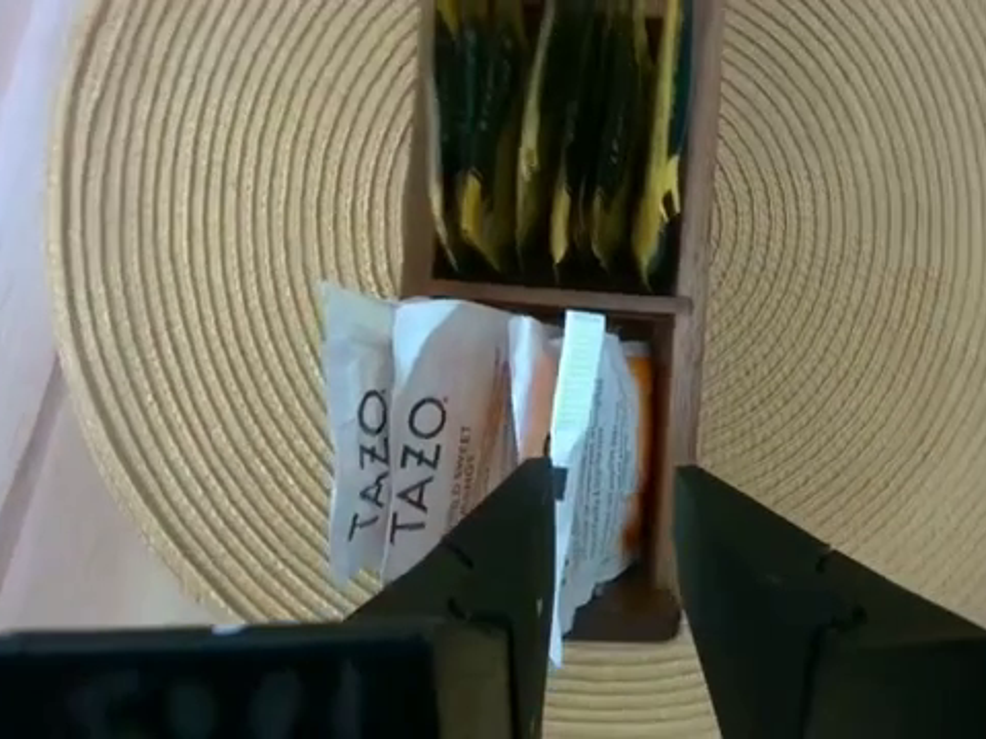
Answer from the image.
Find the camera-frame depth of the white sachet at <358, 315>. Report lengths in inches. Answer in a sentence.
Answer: The camera is separated from the white sachet at <358, 315> by 5.7 in.
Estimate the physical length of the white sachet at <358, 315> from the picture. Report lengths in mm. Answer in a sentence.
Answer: The physical length of the white sachet at <358, 315> comes to roughly 61 mm.
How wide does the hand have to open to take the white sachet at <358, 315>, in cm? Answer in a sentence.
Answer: To grasp the white sachet at <358, 315>, the gripper must open about 1.2 cm.
